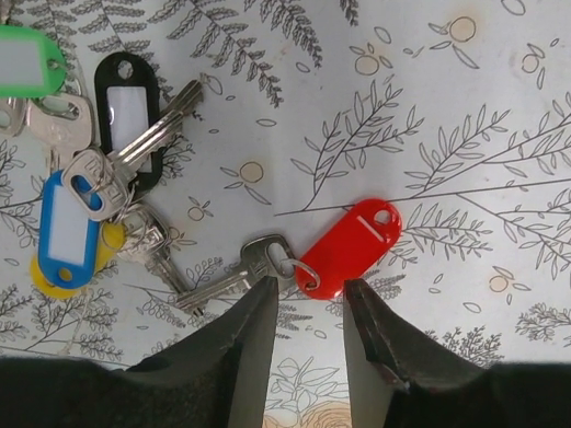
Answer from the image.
If you covered the half of the photo that doesn't show the small silvery key at (107, 174), which half would stay visible, right or left?
Answer:
Left
To get the small silvery key at (107, 174) sliding away from the red-tagged key at (365, 234), which side of it do I hit, right or left, camera view?
Answer:
Right
